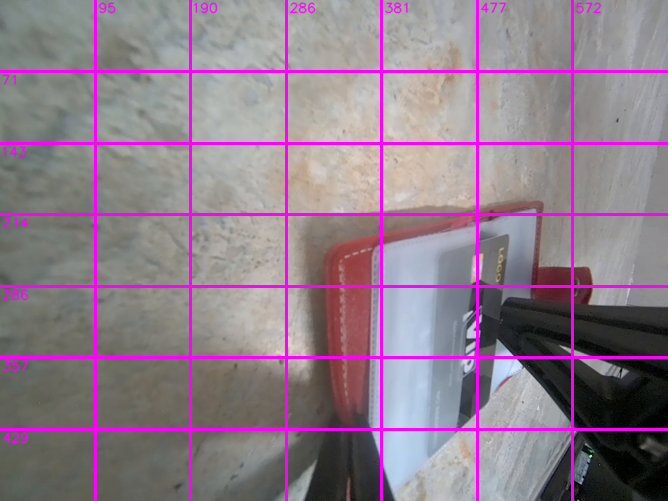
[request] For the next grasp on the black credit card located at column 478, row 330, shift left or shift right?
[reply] right
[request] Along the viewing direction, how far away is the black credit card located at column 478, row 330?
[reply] 13.5 cm
